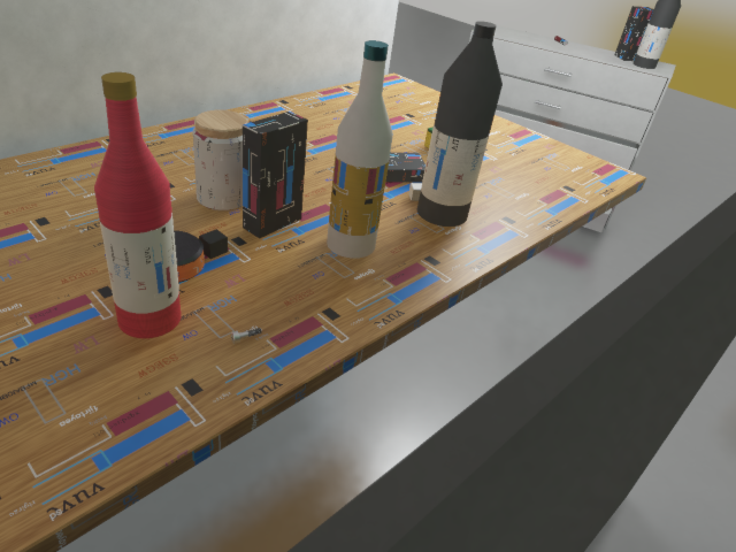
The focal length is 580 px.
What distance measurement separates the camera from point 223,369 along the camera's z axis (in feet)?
2.187

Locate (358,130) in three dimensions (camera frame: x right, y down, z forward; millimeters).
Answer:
(-13, -191, 766)

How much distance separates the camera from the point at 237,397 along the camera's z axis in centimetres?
63.7

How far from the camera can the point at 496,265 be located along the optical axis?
911 millimetres

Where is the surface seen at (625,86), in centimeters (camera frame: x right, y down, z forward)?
(103.6, -76.5, 241.4)

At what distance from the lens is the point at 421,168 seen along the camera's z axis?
109.3 cm

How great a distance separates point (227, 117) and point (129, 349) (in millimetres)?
402

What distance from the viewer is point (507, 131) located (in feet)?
4.468

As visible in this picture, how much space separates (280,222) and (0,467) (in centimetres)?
50.3

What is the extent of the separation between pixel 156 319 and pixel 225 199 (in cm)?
29.9

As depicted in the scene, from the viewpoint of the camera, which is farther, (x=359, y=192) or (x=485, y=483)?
(x=359, y=192)

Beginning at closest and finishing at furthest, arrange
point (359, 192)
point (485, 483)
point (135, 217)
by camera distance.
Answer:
point (485, 483) < point (135, 217) < point (359, 192)

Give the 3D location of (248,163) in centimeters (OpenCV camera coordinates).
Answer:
(-17.1, -16.1, 83.1)

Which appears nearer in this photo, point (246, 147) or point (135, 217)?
point (135, 217)

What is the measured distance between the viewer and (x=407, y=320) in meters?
0.780

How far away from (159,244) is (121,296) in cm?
8.4

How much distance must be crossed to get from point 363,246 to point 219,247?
0.695 feet

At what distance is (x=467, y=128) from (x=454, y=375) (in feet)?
3.693

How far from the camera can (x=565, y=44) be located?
255.0 cm

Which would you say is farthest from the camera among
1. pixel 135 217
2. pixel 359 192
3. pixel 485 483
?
pixel 359 192

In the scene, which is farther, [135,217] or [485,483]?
[135,217]

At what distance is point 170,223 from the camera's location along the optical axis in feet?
2.084

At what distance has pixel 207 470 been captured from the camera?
1.475 m
